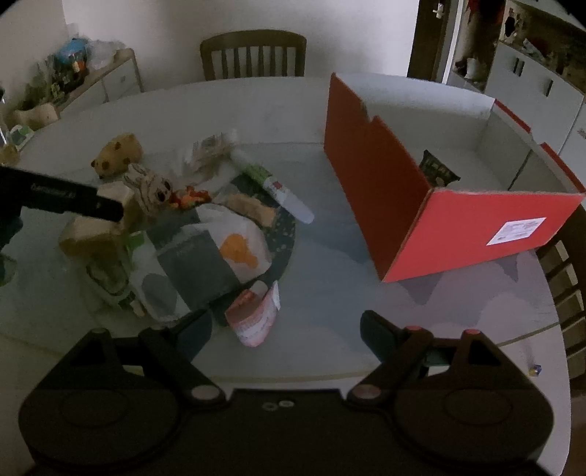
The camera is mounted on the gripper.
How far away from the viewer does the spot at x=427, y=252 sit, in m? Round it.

About 0.19 metres.

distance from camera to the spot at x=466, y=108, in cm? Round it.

It's 29 centimetres away.

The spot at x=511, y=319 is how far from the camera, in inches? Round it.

8 inches or so.

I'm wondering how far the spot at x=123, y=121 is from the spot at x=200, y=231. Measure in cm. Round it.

Roughly 43 centimetres in a straight line.

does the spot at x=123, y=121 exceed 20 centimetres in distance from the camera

yes

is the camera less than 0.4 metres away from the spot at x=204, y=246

yes

